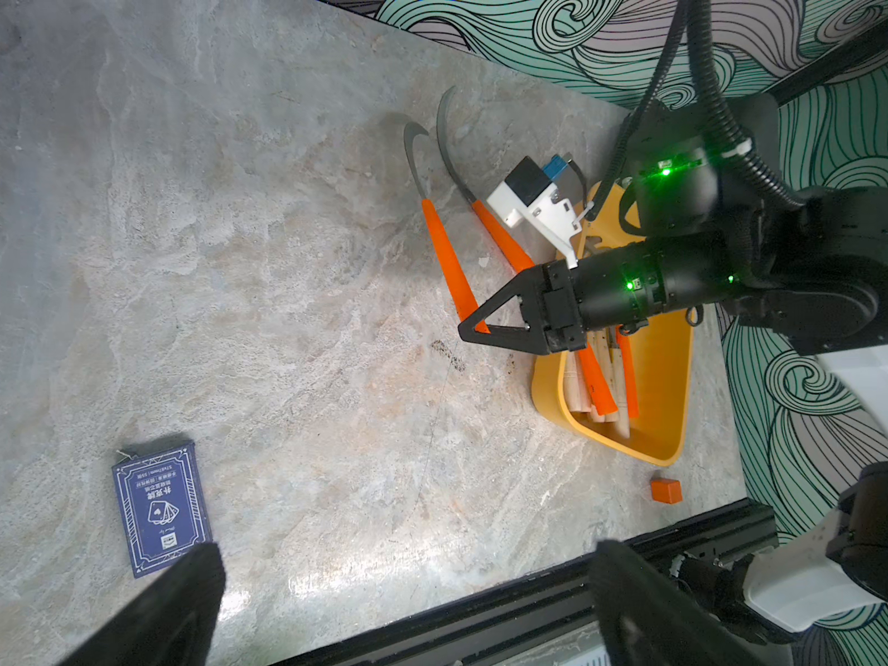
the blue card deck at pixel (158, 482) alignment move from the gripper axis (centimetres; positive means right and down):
[-22, 16]
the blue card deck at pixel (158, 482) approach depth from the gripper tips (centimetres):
18
